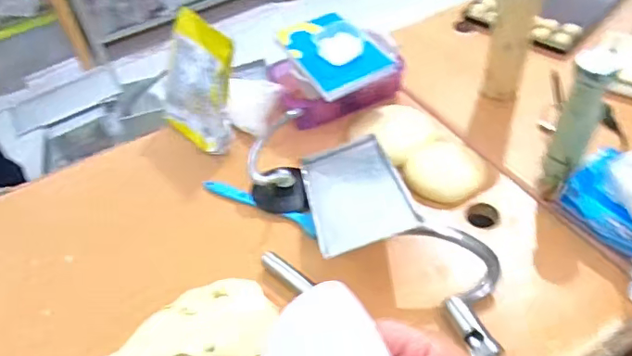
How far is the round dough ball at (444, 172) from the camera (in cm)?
79.8
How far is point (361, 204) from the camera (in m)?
0.74
